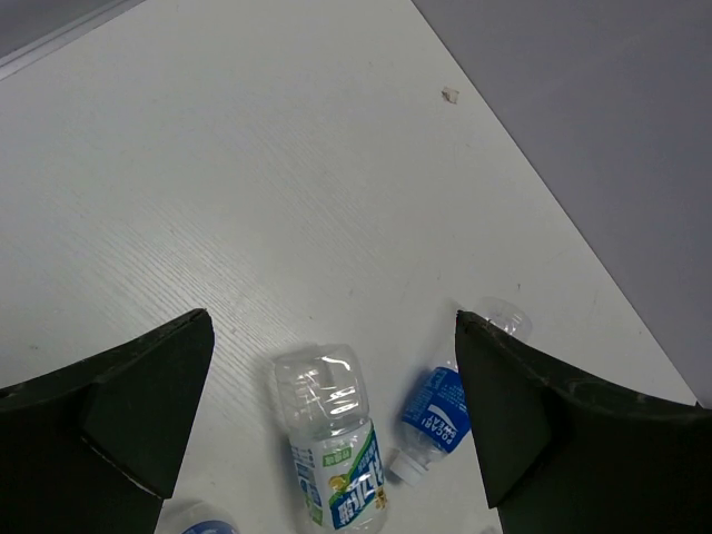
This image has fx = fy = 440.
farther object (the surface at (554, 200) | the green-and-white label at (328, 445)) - The surface at (554, 200)
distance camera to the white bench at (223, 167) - 15.6 inches
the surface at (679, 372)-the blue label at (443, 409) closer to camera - The blue label at (443, 409)
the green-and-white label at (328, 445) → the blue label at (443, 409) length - 5.2 inches
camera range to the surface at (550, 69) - 20.8 inches
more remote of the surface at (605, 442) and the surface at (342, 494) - The surface at (342, 494)
